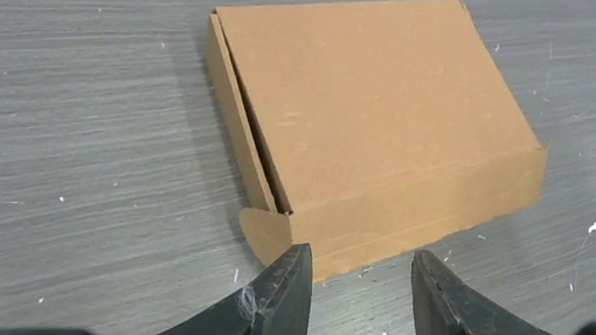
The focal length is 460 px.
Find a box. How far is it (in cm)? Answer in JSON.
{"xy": [382, 138], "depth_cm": 36.6}
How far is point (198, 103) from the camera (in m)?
0.39
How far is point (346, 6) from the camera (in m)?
0.41
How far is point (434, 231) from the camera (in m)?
0.38
